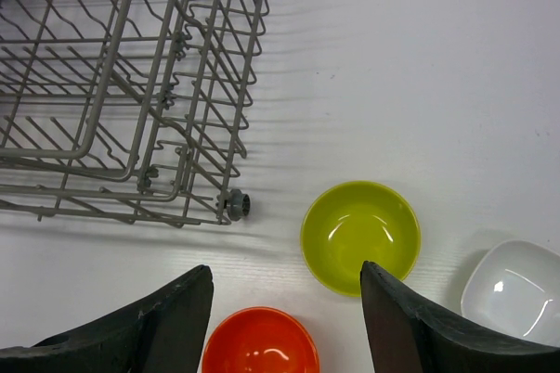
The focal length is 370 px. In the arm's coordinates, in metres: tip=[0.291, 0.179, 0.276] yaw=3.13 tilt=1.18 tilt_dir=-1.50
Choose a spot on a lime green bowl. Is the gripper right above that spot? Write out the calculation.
Lime green bowl: pixel (359, 222)
Going straight down, the gripper lands at: (340, 312)
Error right in the picture ≈ 0.025 m
Error up in the picture ≈ 0.093 m
Picture right, in the arm's axes = (cos(yaw), sin(yaw)) = (cos(3.13), sin(3.13)) = (-1.000, 0.012)
Picture up, in the arm's axes = (-sin(yaw), cos(yaw)) = (-0.012, -1.000)
Move = error right × picture right + error up × picture up = 0.025 × (-1.000, 0.012) + 0.093 × (-0.012, -1.000) = (-0.026, -0.093) m
New position = tip + move = (0.291, 0.179) + (-0.026, -0.093) = (0.265, 0.086) m
Distance to move = √((-0.026)² + (-0.093)²) = 0.097 m
Lined up (within 0.02 m)? 0.097 ≥ 0.02, so no
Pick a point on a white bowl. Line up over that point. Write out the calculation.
White bowl: pixel (525, 292)
Going straight down, the gripper lands at: (340, 312)
Error right in the picture ≈ 0.178 m
Error up in the picture ≈ 0.014 m
Picture right, in the arm's axes = (cos(yaw), sin(yaw)) = (cos(3.13), sin(3.13)) = (-1.000, 0.012)
Picture up, in the arm's axes = (-sin(yaw), cos(yaw)) = (-0.012, -1.000)
Move = error right × picture right + error up × picture up = 0.178 × (-1.000, 0.012) + 0.014 × (-0.012, -1.000) = (-0.178, -0.012) m
New position = tip + move = (0.291, 0.179) + (-0.178, -0.012) = (0.113, 0.167) m
Distance to move = √((-0.178)² + (-0.012)²) = 0.178 m
Lined up already (within 0.02 m)? 0.178 ≥ 0.02, so no
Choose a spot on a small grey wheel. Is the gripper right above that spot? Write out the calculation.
Small grey wheel: pixel (238, 201)
Going straight down, the gripper lands at: (340, 312)
Error right in the picture ≈ -0.099 m
Error up in the picture ≈ 0.114 m
Picture right, in the arm's axes = (cos(yaw), sin(yaw)) = (cos(3.13), sin(3.13)) = (-1.000, 0.012)
Picture up, in the arm's axes = (-sin(yaw), cos(yaw)) = (-0.012, -1.000)
Move = error right × picture right + error up × picture up = -0.099 × (-1.000, 0.012) + 0.114 × (-0.012, -1.000) = (0.098, -0.115) m
New position = tip + move = (0.291, 0.179) + (0.098, -0.115) = (0.389, 0.064) m
Distance to move = √(0.098² + (-0.115)²) = 0.151 m
Lined up (within 0.02 m)? 0.151 ≥ 0.02, so no
